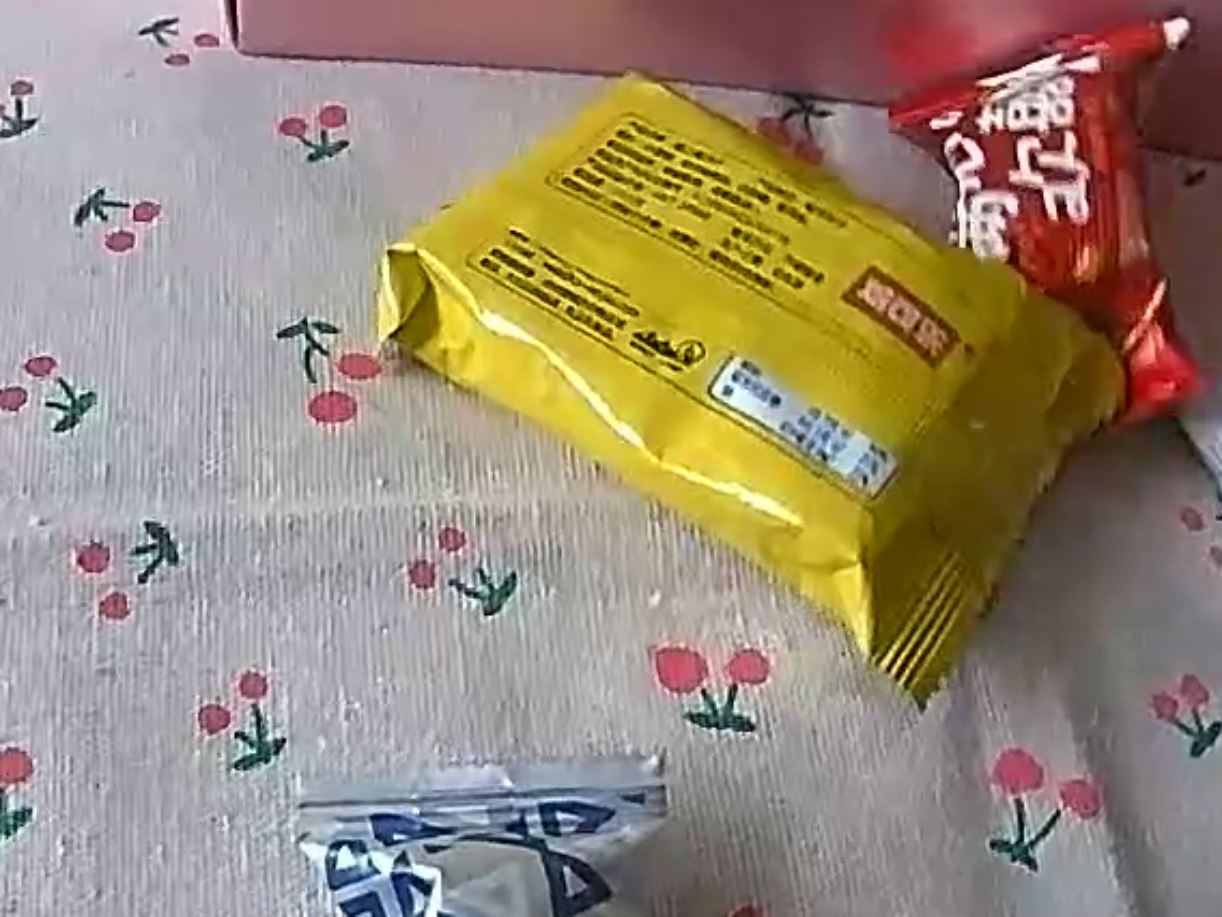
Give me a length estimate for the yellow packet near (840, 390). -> 81 millimetres
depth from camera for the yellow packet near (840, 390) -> 185 millimetres
